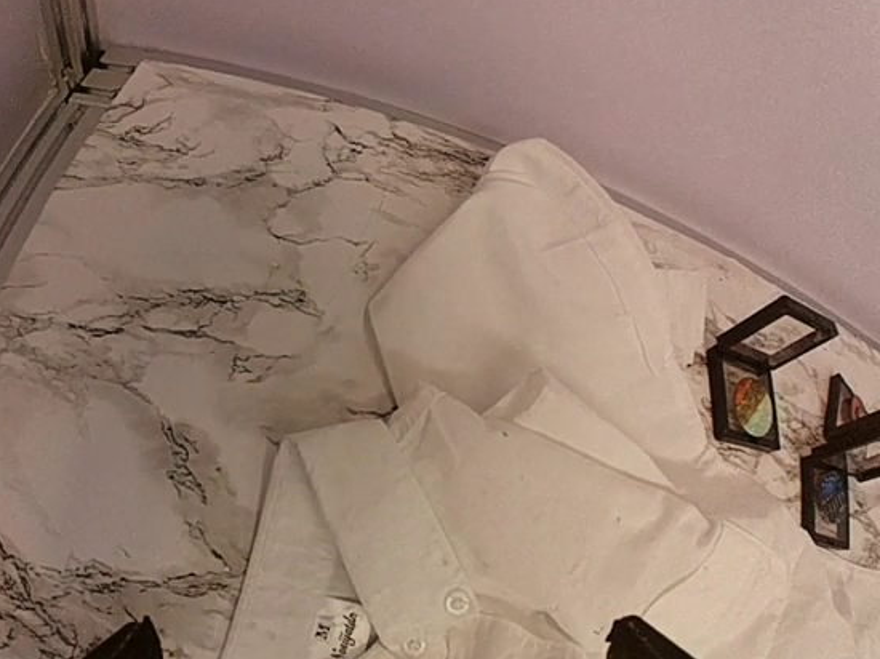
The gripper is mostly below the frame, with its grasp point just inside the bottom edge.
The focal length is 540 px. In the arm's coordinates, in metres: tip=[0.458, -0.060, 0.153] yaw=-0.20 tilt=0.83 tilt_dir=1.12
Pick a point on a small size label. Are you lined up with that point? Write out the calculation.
Small size label: at (341, 631)
Going straight down, the gripper lands at: (301, 610)
Gap right in the picture ≈ 0.018 m
Gap up in the picture ≈ -0.011 m
Picture right, in the arm's axes = (cos(yaw), sin(yaw)) = (cos(-0.20), sin(-0.20)) = (0.980, -0.199)
Picture up, in the arm's axes = (-sin(yaw), cos(yaw)) = (0.199, 0.980)
Move = gap right * picture right + gap up * picture up = 0.018 * (0.980, -0.199) + (-0.011) * (0.199, 0.980) = (0.015, -0.014) m
Goal = tip + move = (0.458, -0.060) + (0.015, -0.014) = (0.473, -0.074) m
Length of the move = sqrt(0.015^2 + (-0.014)^2) = 0.021 m
Lined up (within 0.02 m)? 0.021 >= 0.02, so no
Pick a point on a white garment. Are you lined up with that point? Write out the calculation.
White garment: at (493, 535)
Going straight down, the gripper lands at: (301, 610)
Gap right in the picture ≈ 0.080 m
Gap up in the picture ≈ 0.032 m
Picture right, in the arm's axes = (cos(yaw), sin(yaw)) = (cos(-0.20), sin(-0.20)) = (0.980, -0.199)
Picture up, in the arm's axes = (-sin(yaw), cos(yaw)) = (0.199, 0.980)
Move = gap right * picture right + gap up * picture up = 0.080 * (0.980, -0.199) + 0.032 * (0.199, 0.980) = (0.085, 0.015) m
Goal = tip + move = (0.458, -0.060) + (0.085, 0.015) = (0.543, -0.045) m
Length of the move = sqrt(0.085^2 + 0.015^2) = 0.086 m
Lined up (within 0.02 m)? 0.086 >= 0.02, so no
